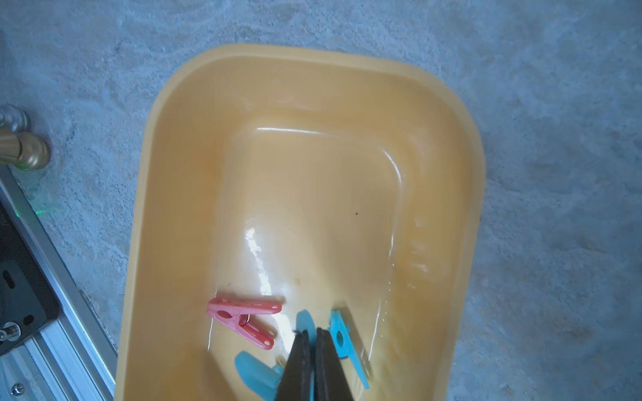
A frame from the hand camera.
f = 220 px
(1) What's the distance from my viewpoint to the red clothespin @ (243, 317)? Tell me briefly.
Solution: About 17.5 cm.
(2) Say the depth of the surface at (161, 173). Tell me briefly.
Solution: Maybe 12.8 cm.
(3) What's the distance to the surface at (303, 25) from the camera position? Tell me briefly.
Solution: About 17.3 cm from the camera.
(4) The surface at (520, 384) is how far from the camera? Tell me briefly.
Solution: 16.3 cm or so.
